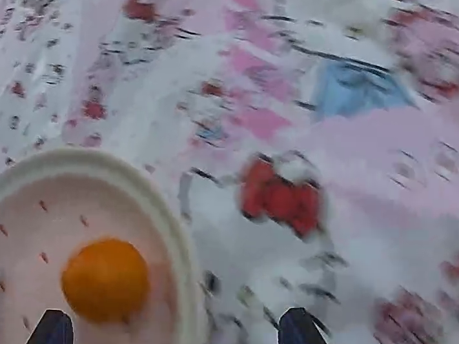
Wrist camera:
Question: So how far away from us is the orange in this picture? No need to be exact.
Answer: 18 cm

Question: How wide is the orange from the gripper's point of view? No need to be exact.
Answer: 4 cm

